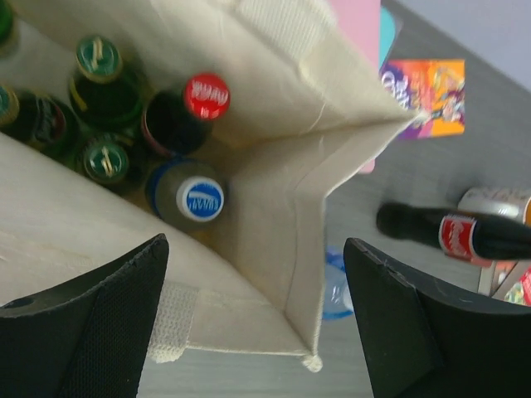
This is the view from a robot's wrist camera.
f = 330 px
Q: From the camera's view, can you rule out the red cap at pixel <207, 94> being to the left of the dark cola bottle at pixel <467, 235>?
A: no
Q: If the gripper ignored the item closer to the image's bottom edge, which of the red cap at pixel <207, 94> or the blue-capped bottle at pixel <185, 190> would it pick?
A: the red cap
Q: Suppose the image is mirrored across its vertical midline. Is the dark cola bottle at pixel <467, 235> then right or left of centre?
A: left
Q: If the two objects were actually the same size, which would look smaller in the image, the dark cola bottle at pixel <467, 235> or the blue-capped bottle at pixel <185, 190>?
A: the dark cola bottle
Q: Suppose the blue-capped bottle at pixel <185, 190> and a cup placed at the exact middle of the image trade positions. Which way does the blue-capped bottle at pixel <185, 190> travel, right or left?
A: right
